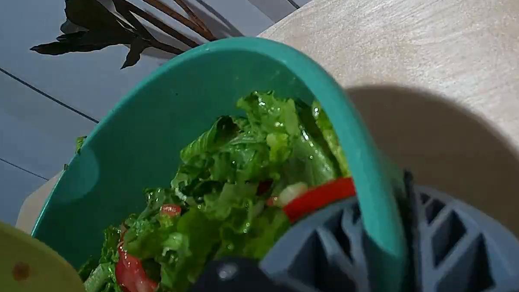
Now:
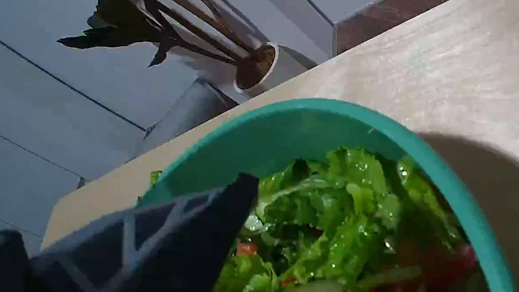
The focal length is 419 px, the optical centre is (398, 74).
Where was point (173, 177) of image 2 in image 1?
[98, 141]
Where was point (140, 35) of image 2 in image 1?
[112, 38]
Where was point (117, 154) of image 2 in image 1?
hidden
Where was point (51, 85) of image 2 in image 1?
[30, 97]
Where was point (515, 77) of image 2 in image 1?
[447, 20]
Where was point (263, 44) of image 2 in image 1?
hidden
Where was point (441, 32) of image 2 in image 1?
out of view
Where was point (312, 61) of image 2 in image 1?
hidden
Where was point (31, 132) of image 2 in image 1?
[14, 145]
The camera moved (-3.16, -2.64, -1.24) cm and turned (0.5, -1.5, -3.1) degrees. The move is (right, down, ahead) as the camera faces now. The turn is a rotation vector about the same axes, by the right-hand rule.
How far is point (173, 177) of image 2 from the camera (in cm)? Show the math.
In image 1: (98, 141)
Lens distortion: too large to triangulate
Depth by eye: about 20.5 cm
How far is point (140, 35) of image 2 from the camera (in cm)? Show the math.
In image 1: (112, 38)
Lens distortion: too large to triangulate
Depth by eye: about 116.4 cm
